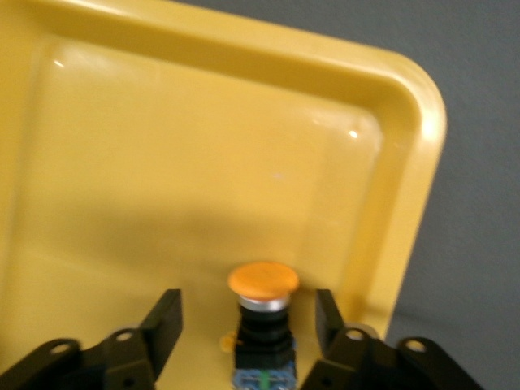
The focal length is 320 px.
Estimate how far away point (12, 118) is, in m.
0.19
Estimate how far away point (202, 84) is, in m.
0.19
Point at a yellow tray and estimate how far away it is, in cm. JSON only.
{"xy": [183, 142], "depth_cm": 19.2}
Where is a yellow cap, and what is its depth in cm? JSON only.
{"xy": [258, 280], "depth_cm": 16.7}
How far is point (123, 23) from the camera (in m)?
0.17
